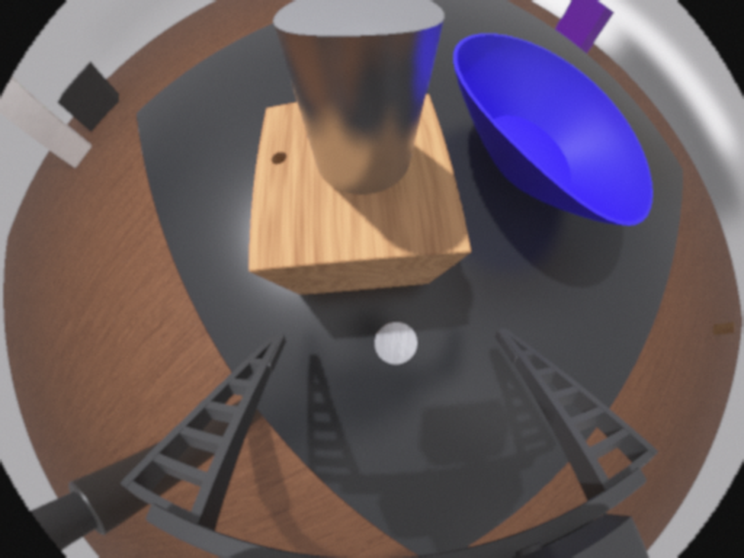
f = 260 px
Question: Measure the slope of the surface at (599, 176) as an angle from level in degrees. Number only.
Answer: 52

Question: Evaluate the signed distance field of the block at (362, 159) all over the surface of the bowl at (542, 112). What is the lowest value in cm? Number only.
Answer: 2.3

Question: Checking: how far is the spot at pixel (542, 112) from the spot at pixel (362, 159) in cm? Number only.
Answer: 22.2

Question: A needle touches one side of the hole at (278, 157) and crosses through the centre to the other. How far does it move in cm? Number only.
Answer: 0.7

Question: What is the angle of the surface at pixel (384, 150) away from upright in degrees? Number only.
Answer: 0

